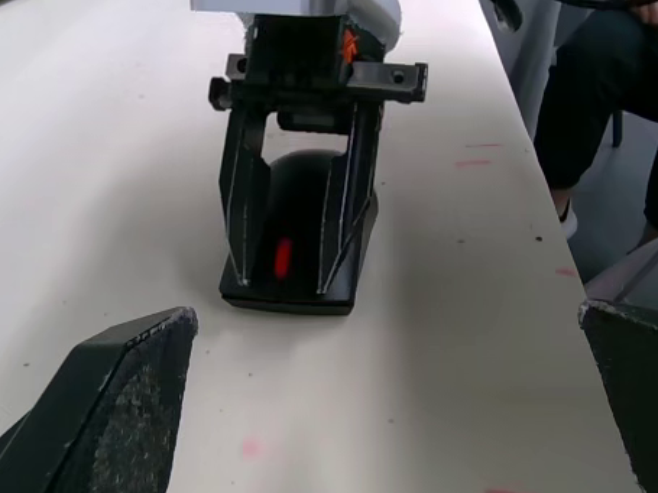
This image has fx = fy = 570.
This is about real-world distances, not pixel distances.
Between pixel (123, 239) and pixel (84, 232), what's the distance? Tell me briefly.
Around 26 millimetres, point to point.
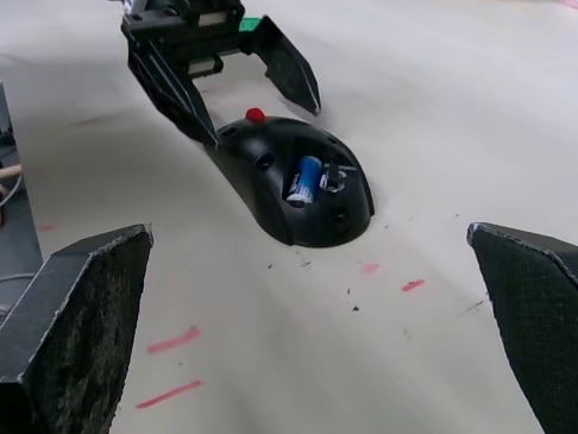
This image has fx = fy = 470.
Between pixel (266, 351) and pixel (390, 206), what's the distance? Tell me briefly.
Around 112 millimetres, point to point.
